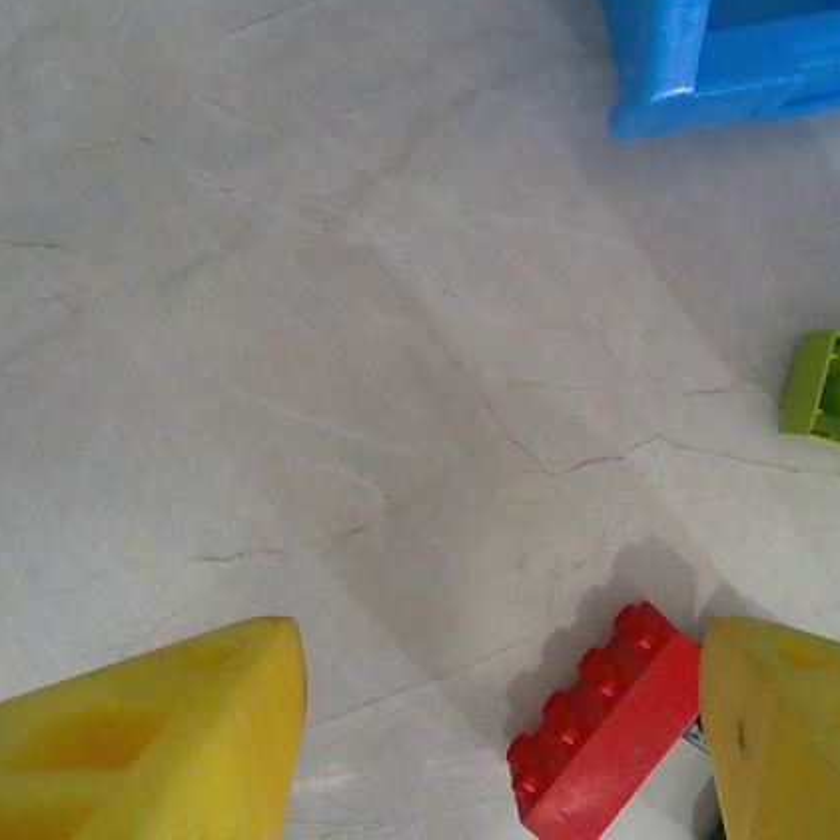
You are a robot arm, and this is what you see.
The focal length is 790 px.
<question>Will moving the gripper forward by 100 mm overshoot the solid red lego @ (603,745) at the fingertips?</question>
<answer>yes</answer>
<question>Which way — left or right — should the gripper slide to avoid the solid red lego @ (603,745)?</question>
<answer>left</answer>
